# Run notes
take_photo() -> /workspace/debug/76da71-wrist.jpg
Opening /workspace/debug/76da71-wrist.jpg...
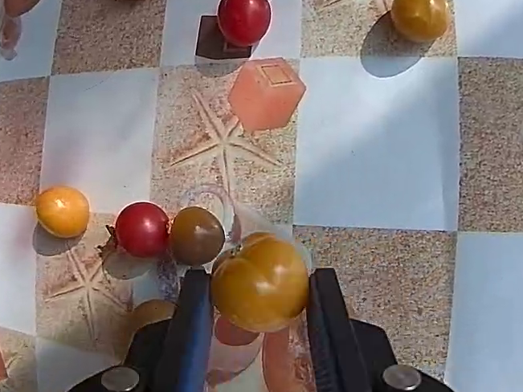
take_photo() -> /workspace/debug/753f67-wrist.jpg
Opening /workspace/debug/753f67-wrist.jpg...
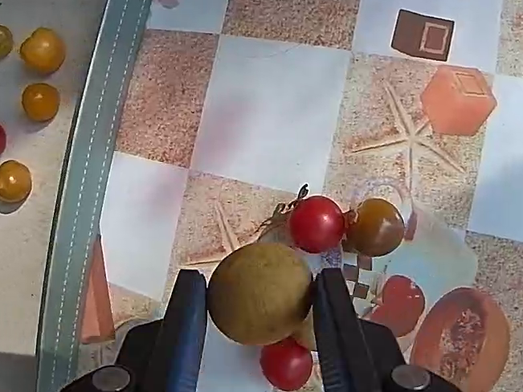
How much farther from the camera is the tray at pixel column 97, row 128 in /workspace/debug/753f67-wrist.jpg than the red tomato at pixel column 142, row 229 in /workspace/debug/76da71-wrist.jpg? 0.040 m
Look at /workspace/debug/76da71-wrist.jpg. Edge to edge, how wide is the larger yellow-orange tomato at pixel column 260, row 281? 0.024 m
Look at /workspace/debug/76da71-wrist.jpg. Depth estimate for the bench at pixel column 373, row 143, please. 0.183 m
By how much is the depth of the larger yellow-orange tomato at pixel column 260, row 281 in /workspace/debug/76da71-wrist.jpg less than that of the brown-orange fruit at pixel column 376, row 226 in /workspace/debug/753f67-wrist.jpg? 0.071 m
